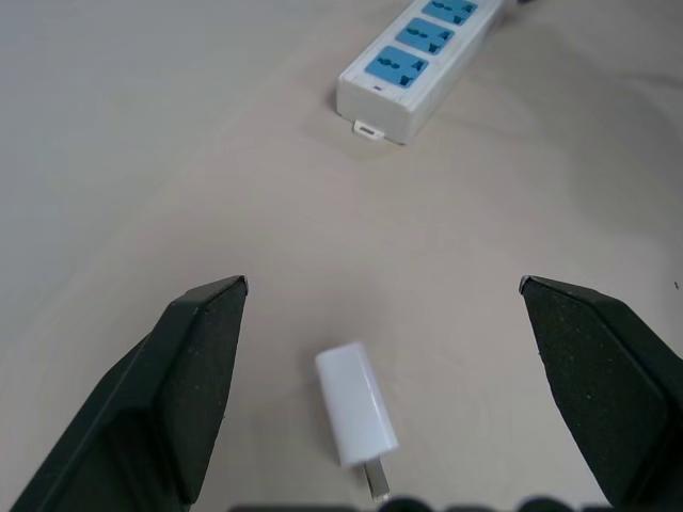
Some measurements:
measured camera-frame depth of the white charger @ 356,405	7 inches.
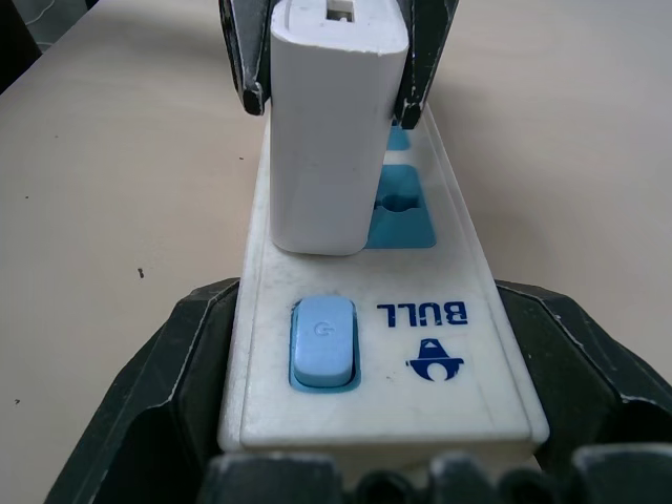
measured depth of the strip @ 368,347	3 inches.
